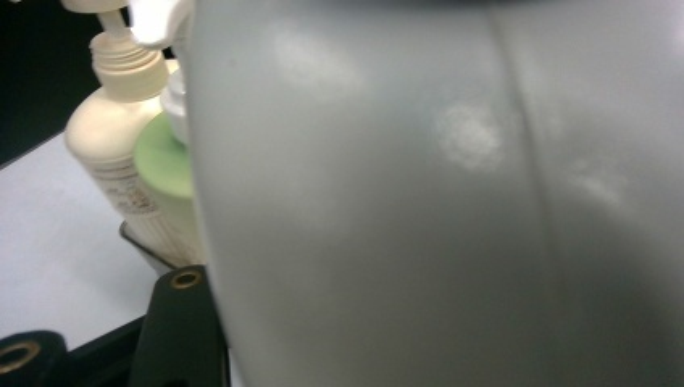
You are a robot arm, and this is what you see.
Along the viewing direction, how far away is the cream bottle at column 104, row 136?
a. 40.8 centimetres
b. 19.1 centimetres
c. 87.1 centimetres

b

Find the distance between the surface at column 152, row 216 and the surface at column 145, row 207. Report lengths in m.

0.011 metres.

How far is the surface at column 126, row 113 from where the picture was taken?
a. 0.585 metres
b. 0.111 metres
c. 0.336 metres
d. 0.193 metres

d

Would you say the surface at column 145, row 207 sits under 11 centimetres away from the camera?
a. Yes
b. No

b

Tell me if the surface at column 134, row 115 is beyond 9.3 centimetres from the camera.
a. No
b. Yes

b

